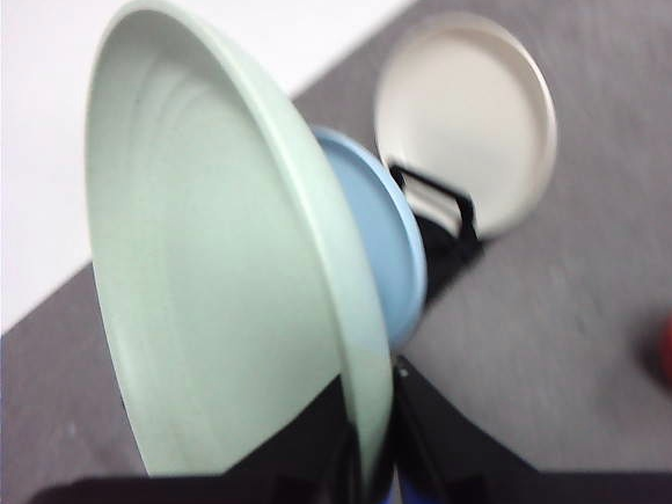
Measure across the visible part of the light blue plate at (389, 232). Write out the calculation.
Actual size ≈ 14.9 cm
Edges: (351, 139), (416, 322)
Size in pixels = √((416 - 351)² + (322 - 139)²) = 194 px
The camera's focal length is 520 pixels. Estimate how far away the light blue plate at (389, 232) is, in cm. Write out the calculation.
Distance = focal length · actual size / size in pixels = 520 · 14.9 / 194 = 39.9 cm
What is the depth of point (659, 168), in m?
0.531
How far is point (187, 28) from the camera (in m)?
0.130
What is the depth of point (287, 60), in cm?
74.6
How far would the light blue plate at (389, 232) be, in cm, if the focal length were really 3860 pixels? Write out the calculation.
Distance = focal length · actual size / size in pixels = 3860 · 14.9 / 194 = 296.5 cm
